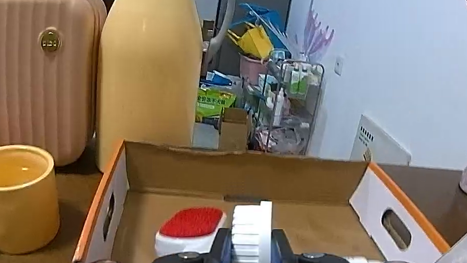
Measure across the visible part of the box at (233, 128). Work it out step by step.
Real size ~ 18.4 cm
Endpoints: (219, 128), (251, 130)
Apparent size = sqrt((251 - 219)**2 + (130 - 128)**2) = 32 px
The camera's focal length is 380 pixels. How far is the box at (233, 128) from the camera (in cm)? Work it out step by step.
Depth = focal length * real size / apparent size = 380 * 18.4 / 32 = 218.5 cm
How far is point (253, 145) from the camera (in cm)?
241.8
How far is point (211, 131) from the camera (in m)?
2.69
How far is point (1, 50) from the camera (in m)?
0.39
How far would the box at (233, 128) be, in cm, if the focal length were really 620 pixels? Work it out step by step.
Depth = focal length * real size / apparent size = 620 * 18.4 / 32 = 356.5 cm
